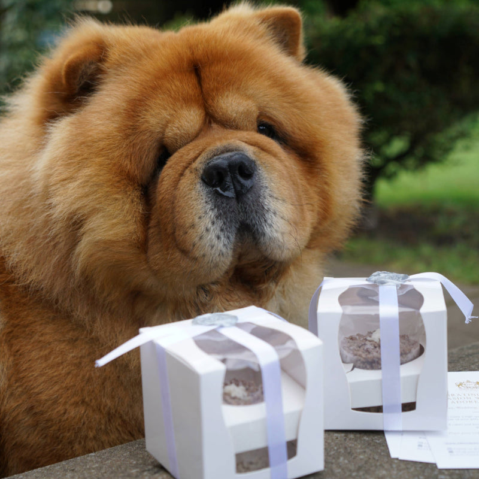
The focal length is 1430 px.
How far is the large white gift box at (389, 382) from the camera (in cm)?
105.0
